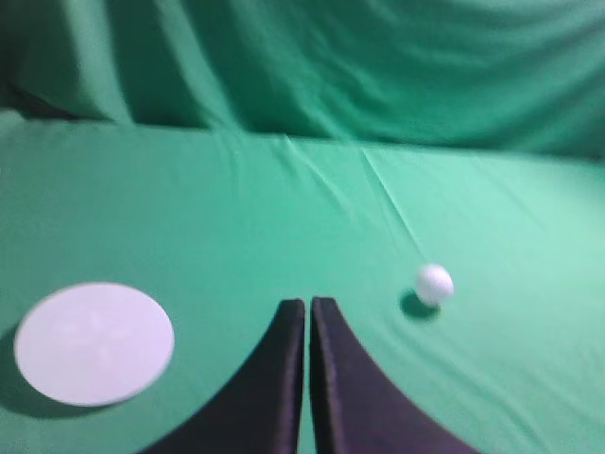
Suppose the white dimpled ball is slid to the left in the camera's view while the gripper stays still. Relative to the gripper, is the white dimpled ball moving toward it or away from it? Toward it.
Would tapping the white dimpled ball from the left move it closer to the middle of the image? No.
